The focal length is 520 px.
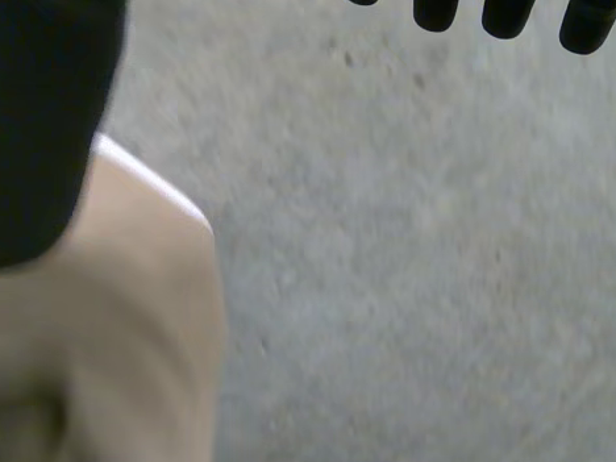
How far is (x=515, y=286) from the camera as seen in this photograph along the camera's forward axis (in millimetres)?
607

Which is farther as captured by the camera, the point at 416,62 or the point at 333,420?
the point at 333,420

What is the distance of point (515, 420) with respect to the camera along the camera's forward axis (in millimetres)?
690

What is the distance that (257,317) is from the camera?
59.8 centimetres

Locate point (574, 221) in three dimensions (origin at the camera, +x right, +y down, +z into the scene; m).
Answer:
(0.309, -0.010, 0.580)

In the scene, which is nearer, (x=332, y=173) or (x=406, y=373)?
(x=332, y=173)

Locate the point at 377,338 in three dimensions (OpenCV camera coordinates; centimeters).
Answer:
(8.3, 12.9, 62.1)

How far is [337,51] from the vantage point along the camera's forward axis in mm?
491

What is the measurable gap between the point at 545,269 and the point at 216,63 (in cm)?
43.6

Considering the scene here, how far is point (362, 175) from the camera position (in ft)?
1.775

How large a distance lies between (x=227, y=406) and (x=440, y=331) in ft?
0.900

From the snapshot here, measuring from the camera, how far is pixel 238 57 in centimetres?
48.7

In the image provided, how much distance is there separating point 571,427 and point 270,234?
0.507 meters

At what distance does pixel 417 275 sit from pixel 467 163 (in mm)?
140

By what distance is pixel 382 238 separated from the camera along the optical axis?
1.872ft

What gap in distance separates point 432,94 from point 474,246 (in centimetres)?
18.3

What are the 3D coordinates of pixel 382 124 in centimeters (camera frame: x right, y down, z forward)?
(7.6, -10.9, 52.2)

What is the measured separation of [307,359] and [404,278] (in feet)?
0.500

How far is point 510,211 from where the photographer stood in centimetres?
56.9

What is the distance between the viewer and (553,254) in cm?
59.5
